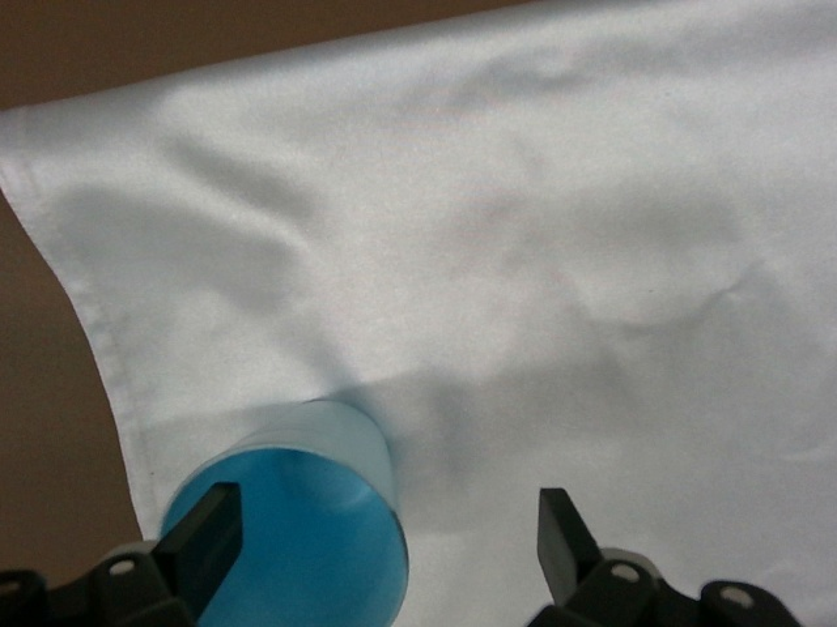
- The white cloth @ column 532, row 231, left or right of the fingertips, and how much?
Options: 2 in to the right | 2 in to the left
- 2 in to the right
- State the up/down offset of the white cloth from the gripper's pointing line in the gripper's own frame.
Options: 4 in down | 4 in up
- 4 in up
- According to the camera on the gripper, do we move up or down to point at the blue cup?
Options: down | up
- down
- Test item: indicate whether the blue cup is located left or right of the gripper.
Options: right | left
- left
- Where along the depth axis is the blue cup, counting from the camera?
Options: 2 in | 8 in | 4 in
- 8 in
